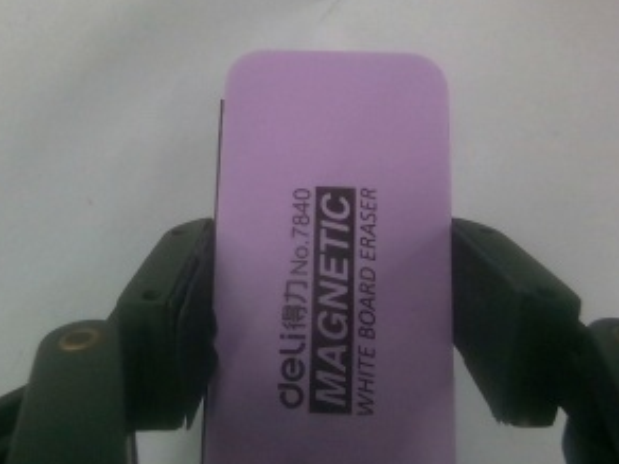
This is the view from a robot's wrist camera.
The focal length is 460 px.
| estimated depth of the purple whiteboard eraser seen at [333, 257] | 0.083 m. |
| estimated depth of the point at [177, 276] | 0.071 m. |
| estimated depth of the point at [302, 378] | 0.080 m. |
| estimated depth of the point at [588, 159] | 0.168 m. |
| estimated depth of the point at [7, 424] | 0.059 m. |
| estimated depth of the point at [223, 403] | 0.079 m. |
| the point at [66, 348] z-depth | 0.060 m. |
